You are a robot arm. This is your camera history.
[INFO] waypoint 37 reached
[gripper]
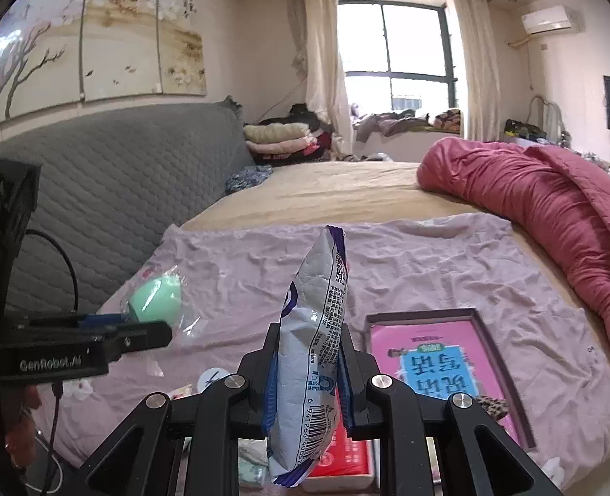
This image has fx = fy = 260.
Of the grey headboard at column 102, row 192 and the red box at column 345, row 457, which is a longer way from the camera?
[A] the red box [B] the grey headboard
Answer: B
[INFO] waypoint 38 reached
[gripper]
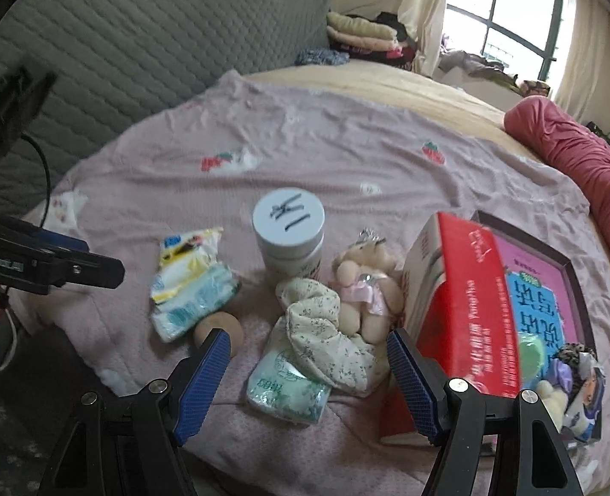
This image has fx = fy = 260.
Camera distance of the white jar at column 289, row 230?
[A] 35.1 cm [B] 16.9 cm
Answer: B
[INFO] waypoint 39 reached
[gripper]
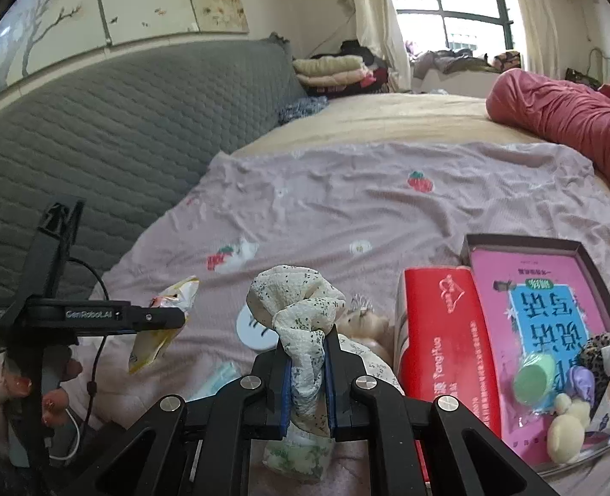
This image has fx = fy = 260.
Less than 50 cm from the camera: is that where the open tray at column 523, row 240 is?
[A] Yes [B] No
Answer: A
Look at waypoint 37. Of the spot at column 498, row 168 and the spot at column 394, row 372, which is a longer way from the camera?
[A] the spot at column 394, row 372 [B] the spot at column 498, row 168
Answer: B
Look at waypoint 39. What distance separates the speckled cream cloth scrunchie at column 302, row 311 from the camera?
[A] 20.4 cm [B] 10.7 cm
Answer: B
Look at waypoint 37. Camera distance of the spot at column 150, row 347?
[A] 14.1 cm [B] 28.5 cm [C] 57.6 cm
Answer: A
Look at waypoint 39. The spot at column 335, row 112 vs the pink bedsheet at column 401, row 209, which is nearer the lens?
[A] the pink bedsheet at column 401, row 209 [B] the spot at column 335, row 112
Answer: A
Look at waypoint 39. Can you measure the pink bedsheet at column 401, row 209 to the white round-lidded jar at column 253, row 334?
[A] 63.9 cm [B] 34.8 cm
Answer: B
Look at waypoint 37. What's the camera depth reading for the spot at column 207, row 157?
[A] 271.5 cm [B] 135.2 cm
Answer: B
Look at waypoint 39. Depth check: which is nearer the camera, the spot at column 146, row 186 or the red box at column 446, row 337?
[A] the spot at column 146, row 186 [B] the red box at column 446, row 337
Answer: B
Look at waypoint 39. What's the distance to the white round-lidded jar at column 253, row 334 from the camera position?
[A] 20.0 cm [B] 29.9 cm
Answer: A
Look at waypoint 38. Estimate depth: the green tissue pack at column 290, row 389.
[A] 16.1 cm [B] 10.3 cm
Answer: A
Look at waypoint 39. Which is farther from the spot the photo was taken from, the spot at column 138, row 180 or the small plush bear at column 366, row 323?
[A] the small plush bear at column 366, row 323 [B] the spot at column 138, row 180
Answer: B
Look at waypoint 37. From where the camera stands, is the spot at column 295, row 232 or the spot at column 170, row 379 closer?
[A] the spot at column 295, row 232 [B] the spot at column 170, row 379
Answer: B
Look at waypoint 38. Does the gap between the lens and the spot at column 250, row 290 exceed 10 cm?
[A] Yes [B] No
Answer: A
